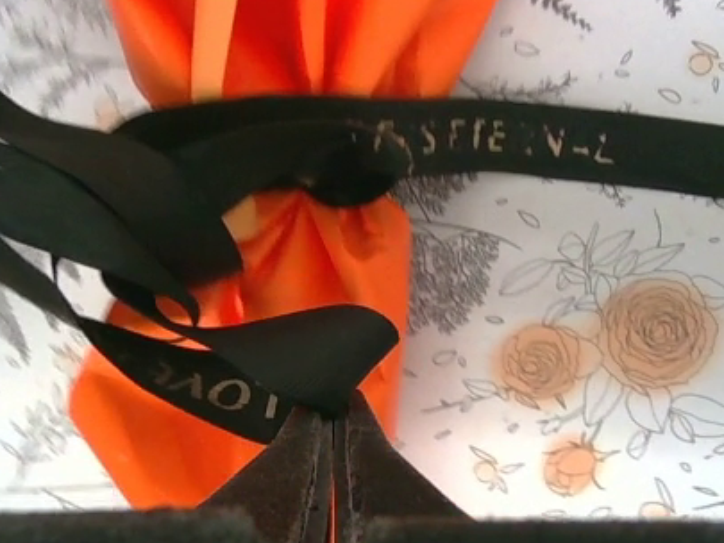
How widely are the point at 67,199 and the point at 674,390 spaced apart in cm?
20.4

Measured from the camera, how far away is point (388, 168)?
0.209 meters

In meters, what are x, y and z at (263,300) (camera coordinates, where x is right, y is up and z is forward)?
(-0.029, -0.009, 0.208)

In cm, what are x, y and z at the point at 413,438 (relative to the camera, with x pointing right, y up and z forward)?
(1.9, -6.1, 25.3)

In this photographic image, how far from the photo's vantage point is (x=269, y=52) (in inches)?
8.90

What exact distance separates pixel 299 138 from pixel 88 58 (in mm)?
117

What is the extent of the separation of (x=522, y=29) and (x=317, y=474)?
0.665 ft

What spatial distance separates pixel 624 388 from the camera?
246 mm

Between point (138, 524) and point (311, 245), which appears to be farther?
point (311, 245)

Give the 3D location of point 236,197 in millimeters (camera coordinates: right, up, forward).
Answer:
(-36, 21, 203)

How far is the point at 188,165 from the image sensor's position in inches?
7.51

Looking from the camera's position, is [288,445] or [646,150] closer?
[288,445]

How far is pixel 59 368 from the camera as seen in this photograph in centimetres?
26.8

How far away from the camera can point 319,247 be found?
0.696 ft

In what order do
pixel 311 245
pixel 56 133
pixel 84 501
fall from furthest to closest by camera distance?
pixel 84 501
pixel 311 245
pixel 56 133

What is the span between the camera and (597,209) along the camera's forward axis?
0.248m

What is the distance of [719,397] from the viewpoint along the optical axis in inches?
9.56

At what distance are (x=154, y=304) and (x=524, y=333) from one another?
13.1cm

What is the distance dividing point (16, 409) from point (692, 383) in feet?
0.828

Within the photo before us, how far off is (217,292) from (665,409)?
16.0cm

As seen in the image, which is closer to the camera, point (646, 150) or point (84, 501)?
point (646, 150)

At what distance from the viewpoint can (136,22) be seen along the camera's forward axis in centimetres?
20.1

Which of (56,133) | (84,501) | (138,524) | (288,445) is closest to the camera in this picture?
(138,524)
